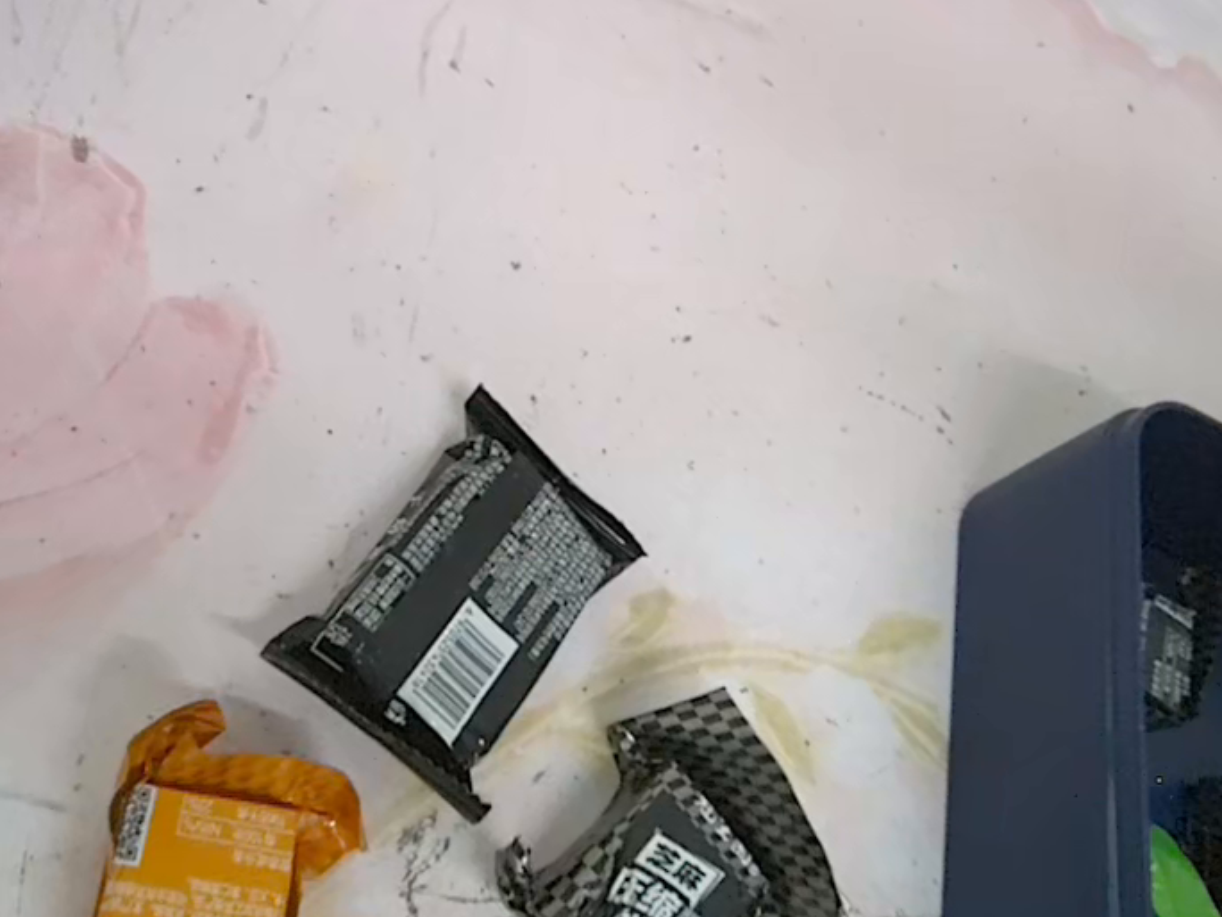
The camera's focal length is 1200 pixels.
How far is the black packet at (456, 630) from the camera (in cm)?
26.5
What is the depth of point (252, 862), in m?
0.218
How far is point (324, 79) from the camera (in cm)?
31.2
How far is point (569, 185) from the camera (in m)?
0.330
